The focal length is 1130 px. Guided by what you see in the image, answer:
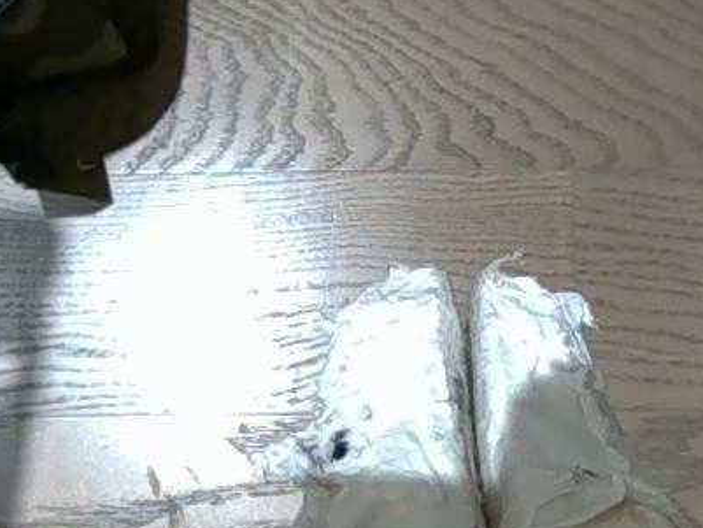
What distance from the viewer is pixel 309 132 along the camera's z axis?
0.63m

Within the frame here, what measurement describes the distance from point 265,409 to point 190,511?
0.222 feet

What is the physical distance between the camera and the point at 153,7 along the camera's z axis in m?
0.63

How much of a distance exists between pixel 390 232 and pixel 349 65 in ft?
0.31

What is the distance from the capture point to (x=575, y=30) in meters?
0.63

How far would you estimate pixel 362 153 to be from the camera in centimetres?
62.6

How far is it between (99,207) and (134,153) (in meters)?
0.04

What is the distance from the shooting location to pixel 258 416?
0.60 meters

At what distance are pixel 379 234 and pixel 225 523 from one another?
0.579 feet

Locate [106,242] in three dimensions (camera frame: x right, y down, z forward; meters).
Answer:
(-0.133, -0.010, 0.622)

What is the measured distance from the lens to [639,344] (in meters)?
0.60

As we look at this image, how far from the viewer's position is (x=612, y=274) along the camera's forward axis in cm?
61.1

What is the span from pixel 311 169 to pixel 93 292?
13.6cm

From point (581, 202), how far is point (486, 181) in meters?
0.05

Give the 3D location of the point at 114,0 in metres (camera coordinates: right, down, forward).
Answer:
(-0.117, -0.129, 0.575)

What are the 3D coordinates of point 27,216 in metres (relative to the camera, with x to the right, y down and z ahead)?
(-0.177, -0.025, 0.624)

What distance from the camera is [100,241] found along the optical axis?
2.041ft

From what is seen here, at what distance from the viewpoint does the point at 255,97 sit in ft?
2.08
